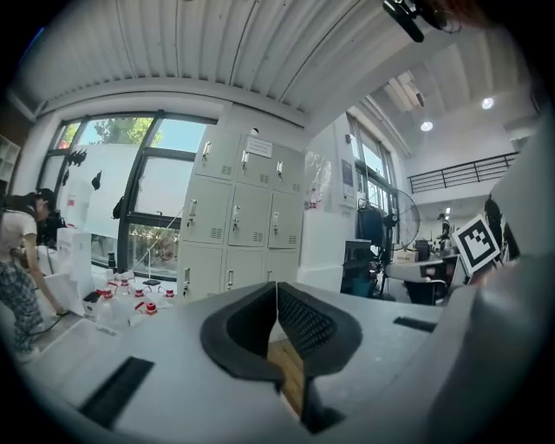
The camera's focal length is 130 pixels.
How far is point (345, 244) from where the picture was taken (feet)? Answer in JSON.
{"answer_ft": 4.2}
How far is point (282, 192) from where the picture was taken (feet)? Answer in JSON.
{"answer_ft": 3.5}
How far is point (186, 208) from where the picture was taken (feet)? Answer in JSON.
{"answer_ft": 2.5}
